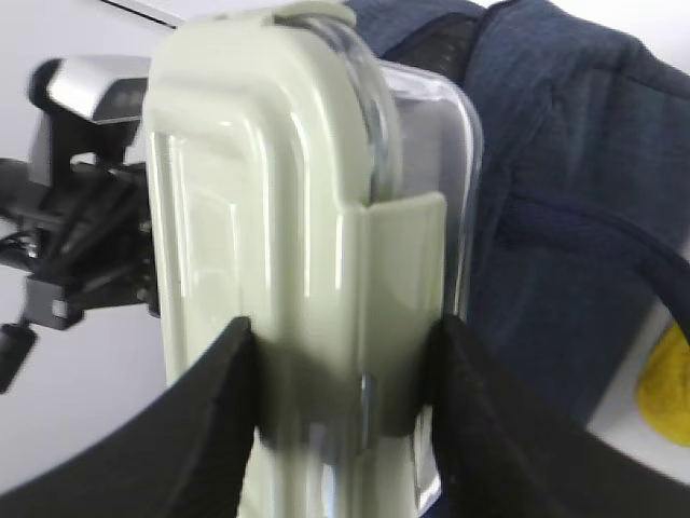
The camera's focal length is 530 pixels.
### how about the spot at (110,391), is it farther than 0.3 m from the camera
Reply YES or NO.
YES

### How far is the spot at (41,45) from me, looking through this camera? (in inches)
Looks like 25.2 in.

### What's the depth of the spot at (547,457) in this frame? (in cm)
6.8 cm.

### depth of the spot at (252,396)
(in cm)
Its depth is about 10.4 cm.

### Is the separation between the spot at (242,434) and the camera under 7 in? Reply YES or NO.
YES

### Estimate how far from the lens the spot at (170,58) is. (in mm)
It's about 126 mm away.

